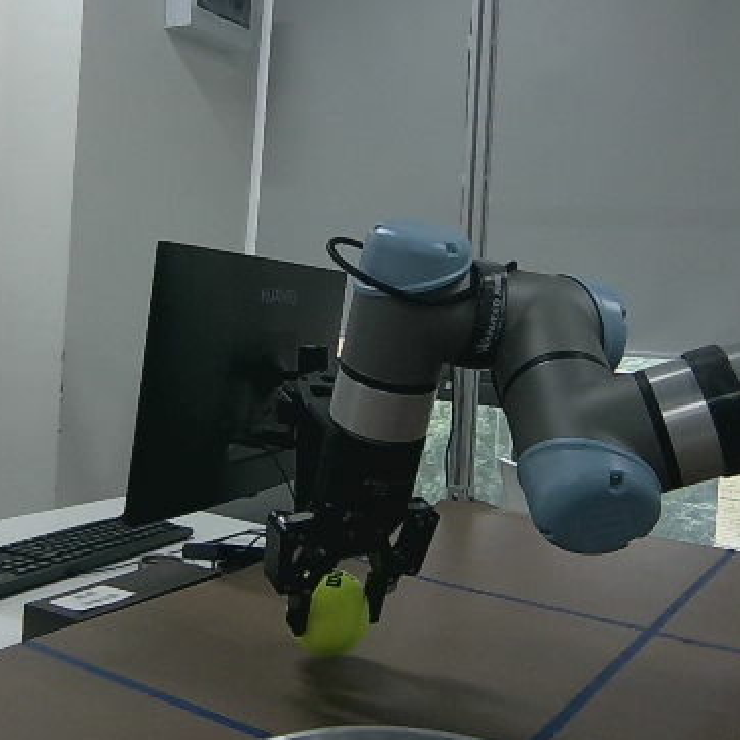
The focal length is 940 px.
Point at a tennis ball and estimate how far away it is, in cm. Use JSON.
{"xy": [339, 611], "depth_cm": 72.7}
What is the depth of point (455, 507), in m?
1.351
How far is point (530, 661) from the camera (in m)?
0.783
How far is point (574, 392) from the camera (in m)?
0.572
